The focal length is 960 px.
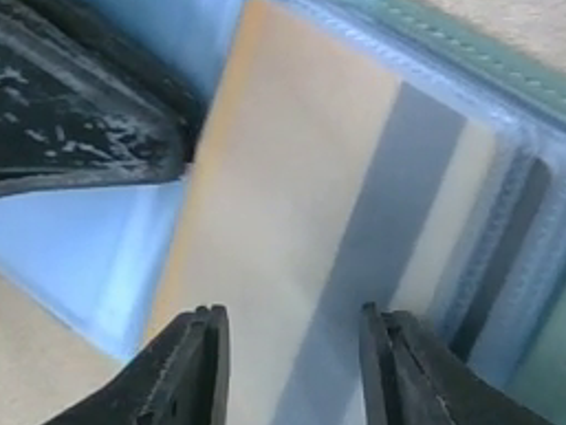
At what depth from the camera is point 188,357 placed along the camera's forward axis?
11.6 cm

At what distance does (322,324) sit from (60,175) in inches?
2.23

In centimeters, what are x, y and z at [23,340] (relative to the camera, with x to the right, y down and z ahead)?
(-6.6, 3.2, 24.8)

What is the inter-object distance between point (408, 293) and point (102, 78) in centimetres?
6.6

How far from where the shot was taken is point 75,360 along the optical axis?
236 mm

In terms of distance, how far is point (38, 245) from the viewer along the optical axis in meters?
0.219

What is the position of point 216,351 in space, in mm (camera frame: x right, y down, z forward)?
(-9, 18, 130)

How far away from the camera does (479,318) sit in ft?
0.497

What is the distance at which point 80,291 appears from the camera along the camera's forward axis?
214 mm

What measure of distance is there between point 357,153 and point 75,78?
0.172ft

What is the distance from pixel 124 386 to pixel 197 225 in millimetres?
79

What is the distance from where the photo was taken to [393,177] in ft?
0.498

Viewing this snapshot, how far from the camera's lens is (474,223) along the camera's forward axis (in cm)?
14.6

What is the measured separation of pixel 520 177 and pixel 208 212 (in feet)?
0.208

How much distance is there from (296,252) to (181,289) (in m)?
0.032

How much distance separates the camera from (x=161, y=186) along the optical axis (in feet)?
0.630

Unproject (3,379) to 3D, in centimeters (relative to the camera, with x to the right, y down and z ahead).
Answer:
(-7.3, 4.3, 25.8)

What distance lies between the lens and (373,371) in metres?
0.137
